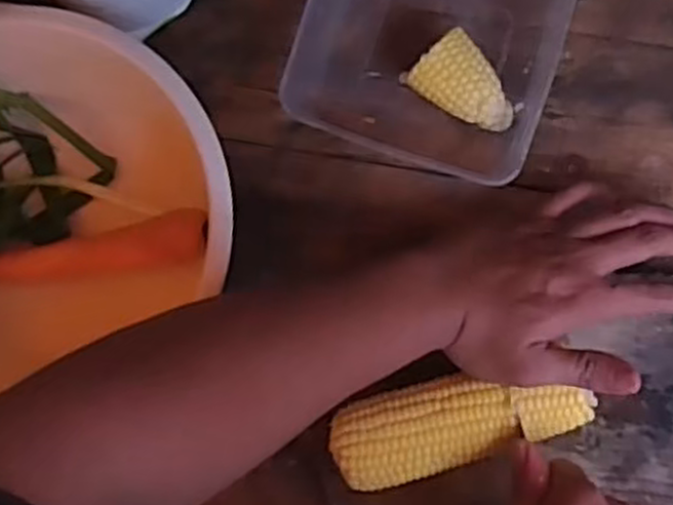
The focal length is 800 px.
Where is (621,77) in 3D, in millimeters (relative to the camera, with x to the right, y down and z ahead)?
(189, -116, 500)

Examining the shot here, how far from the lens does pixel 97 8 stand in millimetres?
511

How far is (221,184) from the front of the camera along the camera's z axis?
449 millimetres

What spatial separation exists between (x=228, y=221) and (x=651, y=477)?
0.975 ft

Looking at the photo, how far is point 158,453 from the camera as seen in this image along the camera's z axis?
299mm

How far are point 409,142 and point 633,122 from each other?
149mm

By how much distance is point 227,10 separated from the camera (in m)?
0.547

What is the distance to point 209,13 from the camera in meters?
0.549

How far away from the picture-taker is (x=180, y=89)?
453 mm

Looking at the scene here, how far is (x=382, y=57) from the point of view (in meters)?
0.530

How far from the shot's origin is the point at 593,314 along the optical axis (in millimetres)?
438

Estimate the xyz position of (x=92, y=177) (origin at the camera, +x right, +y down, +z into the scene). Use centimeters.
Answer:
(-15.6, -5.2, 55.3)

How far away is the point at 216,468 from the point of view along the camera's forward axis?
329mm

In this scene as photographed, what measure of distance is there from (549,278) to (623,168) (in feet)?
0.389

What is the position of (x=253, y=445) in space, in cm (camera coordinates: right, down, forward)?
(-3.2, 7.9, 34.7)
